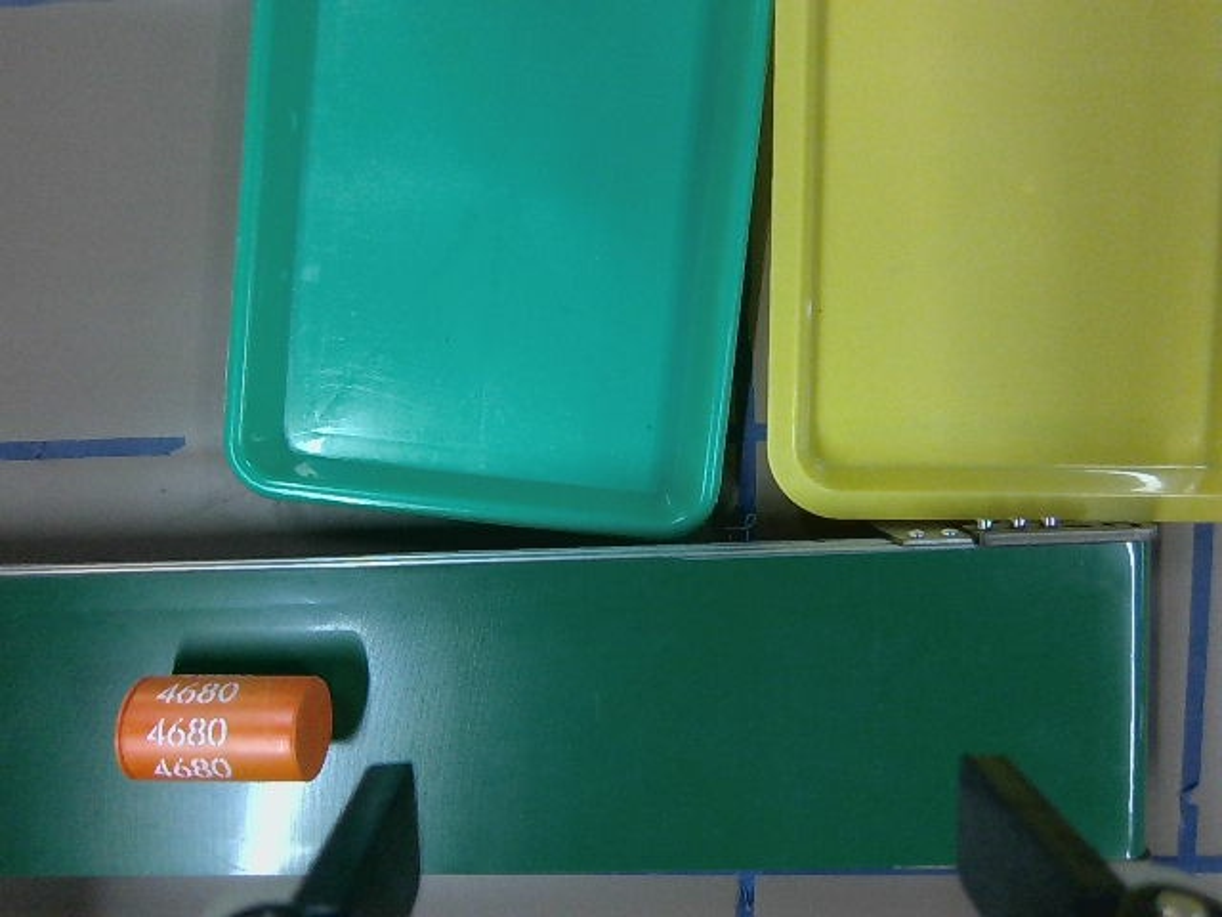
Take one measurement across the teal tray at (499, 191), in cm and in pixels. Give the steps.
True size ≈ 25.1 cm
Edge pixels: (239, 232), (742, 271)
Size in the image = √((742 - 239)² + (271 - 232)²) = 505 px
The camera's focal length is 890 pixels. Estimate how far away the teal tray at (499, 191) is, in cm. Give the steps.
Depth = focal length · true size / size in the image = 890 · 25.1 / 505 = 44.2 cm
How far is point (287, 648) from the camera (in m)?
0.415
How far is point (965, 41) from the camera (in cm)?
44.1
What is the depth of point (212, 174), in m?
0.465
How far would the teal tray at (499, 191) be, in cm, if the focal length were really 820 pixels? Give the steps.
Depth = focal length · true size / size in the image = 820 · 25.1 / 505 = 40.8 cm
